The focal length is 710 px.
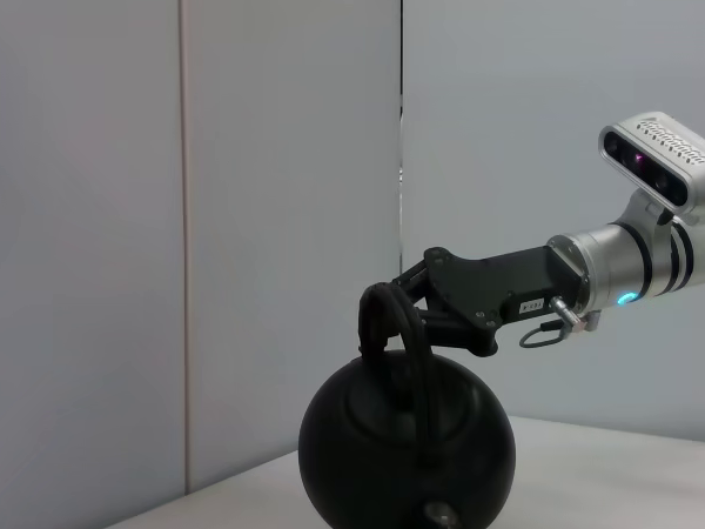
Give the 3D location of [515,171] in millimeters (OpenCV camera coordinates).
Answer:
(201, -116, 893)

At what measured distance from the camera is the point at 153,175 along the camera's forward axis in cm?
58.6

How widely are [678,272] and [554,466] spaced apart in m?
0.293

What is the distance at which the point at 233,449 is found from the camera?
2.234 feet

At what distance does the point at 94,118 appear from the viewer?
537mm

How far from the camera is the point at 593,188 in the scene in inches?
33.25

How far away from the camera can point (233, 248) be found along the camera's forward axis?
672 mm

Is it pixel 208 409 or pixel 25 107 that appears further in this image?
pixel 208 409

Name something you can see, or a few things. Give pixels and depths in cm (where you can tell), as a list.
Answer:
- teapot (409,454): 35.8 cm
- handle (401,330)

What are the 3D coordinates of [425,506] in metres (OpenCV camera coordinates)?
(0.036, 0.118, 0.348)

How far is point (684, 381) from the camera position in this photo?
2.650 ft

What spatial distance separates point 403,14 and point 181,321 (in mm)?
561

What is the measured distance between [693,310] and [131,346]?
59.7 centimetres

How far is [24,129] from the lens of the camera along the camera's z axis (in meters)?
0.488

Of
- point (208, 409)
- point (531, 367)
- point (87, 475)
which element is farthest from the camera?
point (531, 367)

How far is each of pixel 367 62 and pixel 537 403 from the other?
18.56 inches

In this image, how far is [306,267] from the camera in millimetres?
777

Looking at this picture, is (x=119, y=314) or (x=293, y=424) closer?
(x=119, y=314)
